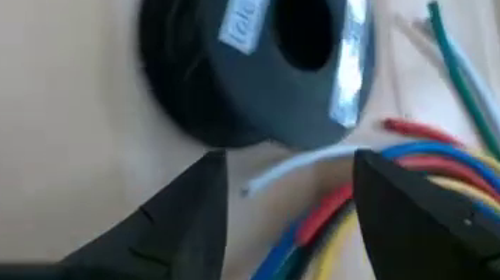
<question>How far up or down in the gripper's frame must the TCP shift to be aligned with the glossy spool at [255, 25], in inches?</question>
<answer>1.3 in up</answer>
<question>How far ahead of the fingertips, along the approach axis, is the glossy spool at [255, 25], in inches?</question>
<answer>Approx. 0.5 in</answer>
